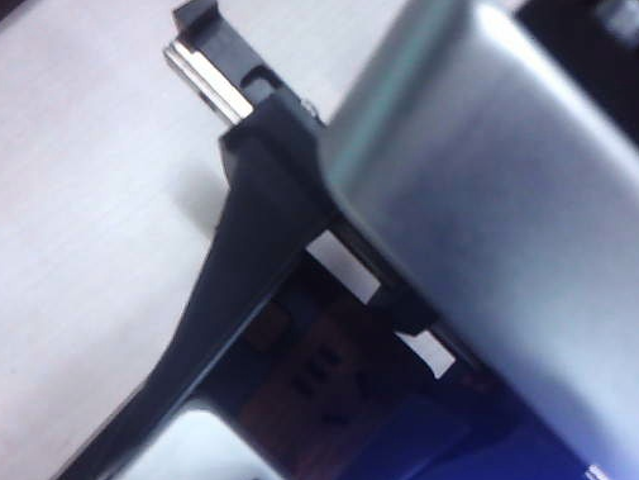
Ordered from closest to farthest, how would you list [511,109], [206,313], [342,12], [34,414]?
[511,109], [206,313], [34,414], [342,12]

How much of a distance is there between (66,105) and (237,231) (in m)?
0.11

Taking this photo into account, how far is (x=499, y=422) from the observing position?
0.11 metres

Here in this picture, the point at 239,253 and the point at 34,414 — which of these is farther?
the point at 34,414

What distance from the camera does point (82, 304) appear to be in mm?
178

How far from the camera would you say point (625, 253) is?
0.07 m

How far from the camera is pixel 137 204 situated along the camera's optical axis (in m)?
0.19

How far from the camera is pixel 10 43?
0.18 m

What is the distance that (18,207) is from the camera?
17.7 centimetres

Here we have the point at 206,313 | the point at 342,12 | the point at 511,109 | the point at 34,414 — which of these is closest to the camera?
the point at 511,109

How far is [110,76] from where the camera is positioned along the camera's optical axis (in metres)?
0.19

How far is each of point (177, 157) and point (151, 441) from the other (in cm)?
11.5

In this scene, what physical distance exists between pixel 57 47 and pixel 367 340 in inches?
5.37

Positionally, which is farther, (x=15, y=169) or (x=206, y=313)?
(x=15, y=169)

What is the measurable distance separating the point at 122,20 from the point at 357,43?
8.0 centimetres

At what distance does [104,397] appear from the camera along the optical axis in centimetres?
17.7

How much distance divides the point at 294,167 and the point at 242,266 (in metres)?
0.02

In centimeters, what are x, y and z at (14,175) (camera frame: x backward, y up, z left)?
(-17.8, 2.0, 9.3)

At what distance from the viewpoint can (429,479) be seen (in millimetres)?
117

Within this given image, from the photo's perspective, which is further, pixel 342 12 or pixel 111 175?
pixel 342 12

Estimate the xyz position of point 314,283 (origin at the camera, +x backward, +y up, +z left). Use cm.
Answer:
(-13.2, -1.0, 0.1)

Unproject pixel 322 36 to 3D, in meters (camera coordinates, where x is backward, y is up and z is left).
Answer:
(-0.207, 0.072, -0.001)

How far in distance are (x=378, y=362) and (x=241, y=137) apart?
5.9 cm
